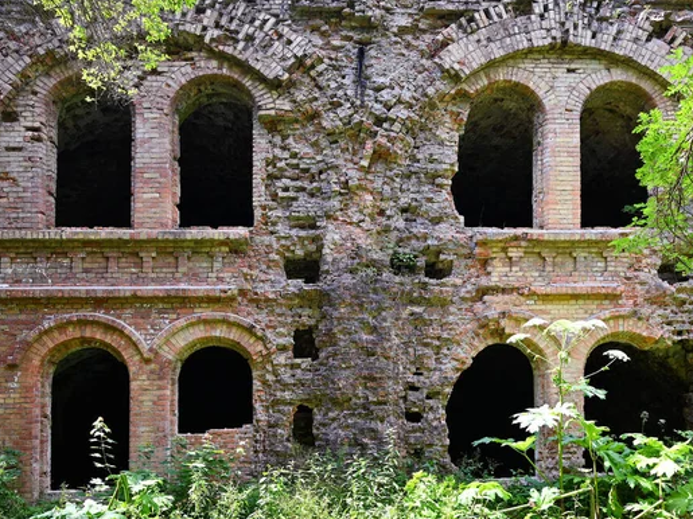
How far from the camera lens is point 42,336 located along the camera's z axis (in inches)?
327

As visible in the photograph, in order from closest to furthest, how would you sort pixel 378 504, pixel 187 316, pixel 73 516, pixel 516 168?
pixel 73 516 → pixel 378 504 → pixel 187 316 → pixel 516 168

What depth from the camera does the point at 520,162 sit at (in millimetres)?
12167

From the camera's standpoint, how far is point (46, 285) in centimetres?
837

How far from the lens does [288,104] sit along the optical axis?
8.81 meters

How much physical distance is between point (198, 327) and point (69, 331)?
5.68ft

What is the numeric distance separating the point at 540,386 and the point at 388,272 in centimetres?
276

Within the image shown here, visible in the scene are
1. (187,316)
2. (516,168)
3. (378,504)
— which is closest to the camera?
(378,504)

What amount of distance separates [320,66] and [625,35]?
4.48 m

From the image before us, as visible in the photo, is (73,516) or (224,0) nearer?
(73,516)

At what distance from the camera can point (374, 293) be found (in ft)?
27.4

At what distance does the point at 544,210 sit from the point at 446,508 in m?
5.00

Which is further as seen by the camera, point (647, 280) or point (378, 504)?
point (647, 280)

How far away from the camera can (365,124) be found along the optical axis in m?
8.61

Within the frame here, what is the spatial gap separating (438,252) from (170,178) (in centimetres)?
397

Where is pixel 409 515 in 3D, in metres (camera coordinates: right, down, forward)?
(0.60, 2.42, 5.78)

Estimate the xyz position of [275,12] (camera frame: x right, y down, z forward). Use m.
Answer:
(-1.03, -3.57, 8.86)

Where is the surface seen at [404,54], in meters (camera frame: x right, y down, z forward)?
(0.84, -2.99, 8.93)

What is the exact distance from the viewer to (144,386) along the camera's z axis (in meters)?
8.30

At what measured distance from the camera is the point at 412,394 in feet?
27.7

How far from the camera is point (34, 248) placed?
8462 mm

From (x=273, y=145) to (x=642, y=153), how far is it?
4.85 m

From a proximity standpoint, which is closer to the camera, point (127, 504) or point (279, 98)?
point (127, 504)
